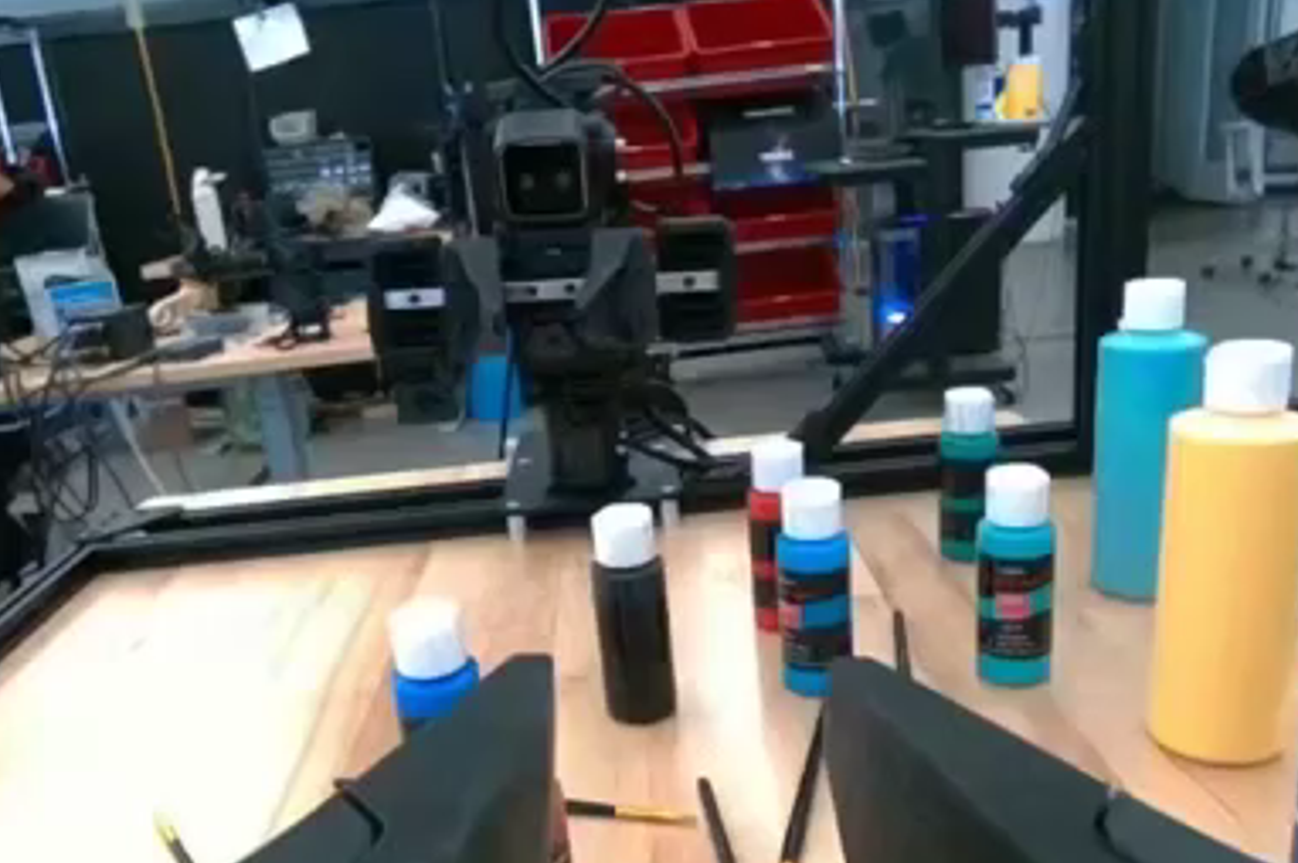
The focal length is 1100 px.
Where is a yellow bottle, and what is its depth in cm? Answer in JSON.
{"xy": [1241, 443], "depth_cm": 38.9}
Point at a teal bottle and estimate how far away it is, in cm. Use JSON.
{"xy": [1150, 355], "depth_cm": 53.5}
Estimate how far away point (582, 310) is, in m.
0.517
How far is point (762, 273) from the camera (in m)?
4.407
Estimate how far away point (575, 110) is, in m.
0.556
